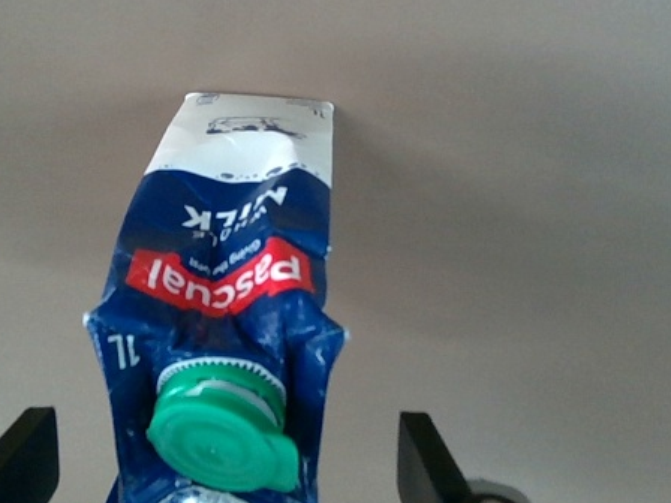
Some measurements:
What is the depth value of the green cap seen at (220, 427) (cm)? Use a full sentence. Answer: The range from the camera to the green cap seen at (220, 427) is 12.5 cm.
